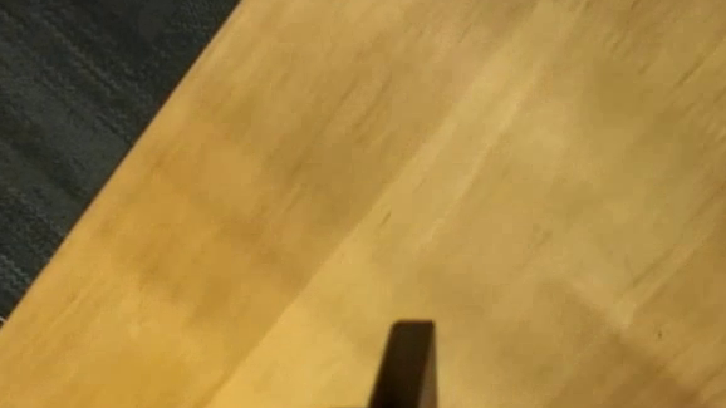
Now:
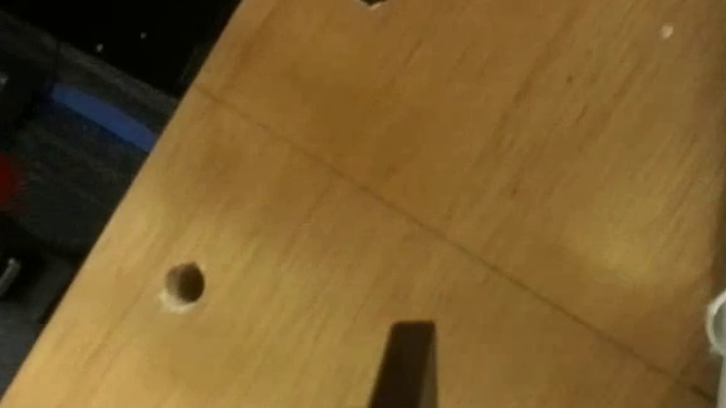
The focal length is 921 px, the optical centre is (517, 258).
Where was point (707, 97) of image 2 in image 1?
out of view
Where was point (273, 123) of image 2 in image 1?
out of view
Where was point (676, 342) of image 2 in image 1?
out of view
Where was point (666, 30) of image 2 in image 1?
out of view
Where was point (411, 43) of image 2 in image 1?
out of view
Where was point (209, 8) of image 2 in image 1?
out of view
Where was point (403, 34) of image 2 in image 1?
out of view
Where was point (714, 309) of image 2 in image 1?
out of view
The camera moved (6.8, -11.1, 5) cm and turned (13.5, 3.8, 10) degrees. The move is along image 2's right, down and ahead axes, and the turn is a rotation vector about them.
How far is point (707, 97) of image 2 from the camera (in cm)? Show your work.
Same point in image 1: out of view, so can't triangulate
Estimated depth ≈ 20.3 cm
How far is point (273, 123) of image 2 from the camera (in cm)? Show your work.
Same point in image 1: out of view, so can't triangulate
Estimated depth ≈ 21.1 cm
